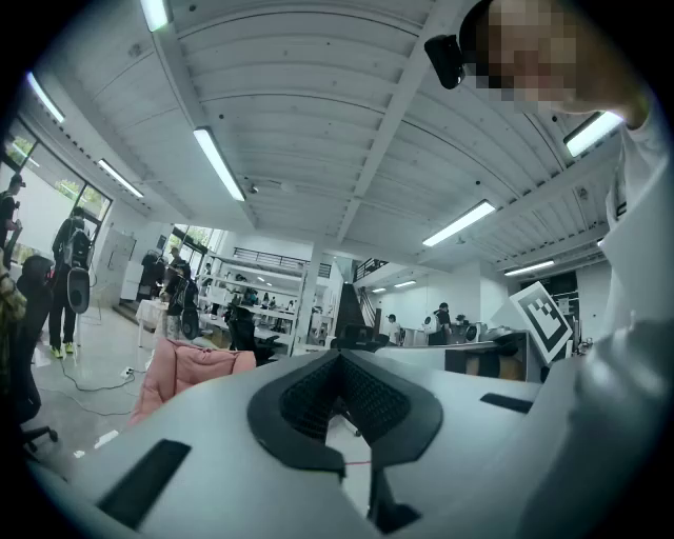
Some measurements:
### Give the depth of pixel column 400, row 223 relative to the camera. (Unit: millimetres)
Pixel column 400, row 223 appears at a camera distance of 2617 millimetres.

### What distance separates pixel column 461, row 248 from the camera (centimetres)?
The z-distance from the camera to pixel column 461, row 248 is 286.5 centimetres.

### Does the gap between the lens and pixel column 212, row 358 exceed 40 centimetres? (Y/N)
Y

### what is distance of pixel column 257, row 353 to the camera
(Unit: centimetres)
The depth of pixel column 257, row 353 is 181.6 centimetres.

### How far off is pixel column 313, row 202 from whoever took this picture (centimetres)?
Relative to the camera, pixel column 313, row 202 sits at a depth of 246.3 centimetres.

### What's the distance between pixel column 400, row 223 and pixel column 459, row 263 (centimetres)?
Pixel column 400, row 223 and pixel column 459, row 263 sit about 238.6 centimetres from each other.

